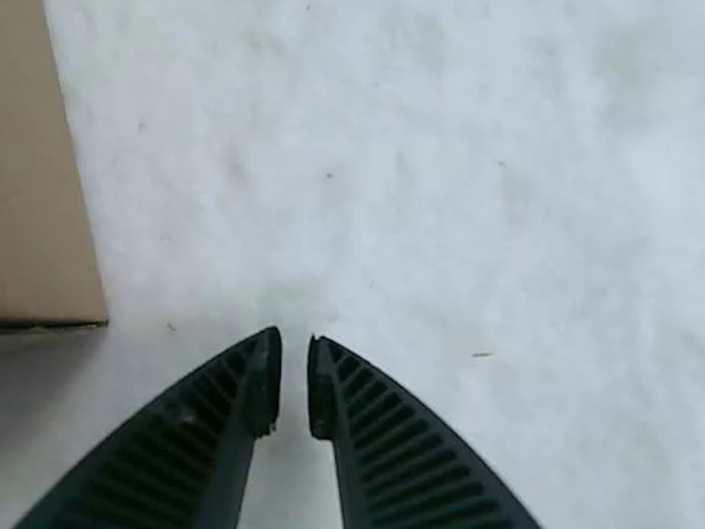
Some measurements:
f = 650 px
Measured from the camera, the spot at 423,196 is 0.174 meters away.
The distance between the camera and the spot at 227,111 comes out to 0.177 meters.
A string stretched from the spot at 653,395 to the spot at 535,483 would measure 0.037 meters.
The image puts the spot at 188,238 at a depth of 0.172 meters.
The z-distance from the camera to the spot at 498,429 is 0.166 meters.
